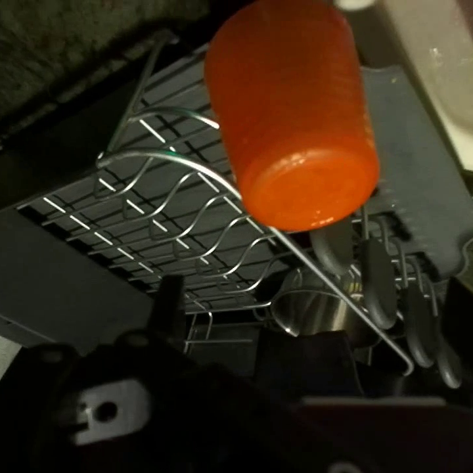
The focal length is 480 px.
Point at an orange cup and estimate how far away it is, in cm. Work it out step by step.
Position in the image: (283, 67)
Edges: (221, 129), (363, 95)
Apparent size = √((363 - 221)² + (129 - 95)²) = 146 px
Actual size ≈ 5.9 cm
Depth = focal length · actual size / apparent size = 480 · 5.9 / 146 = 19.4 cm
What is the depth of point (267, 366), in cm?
44.1
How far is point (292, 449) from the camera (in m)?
0.073
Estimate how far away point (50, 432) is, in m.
0.086
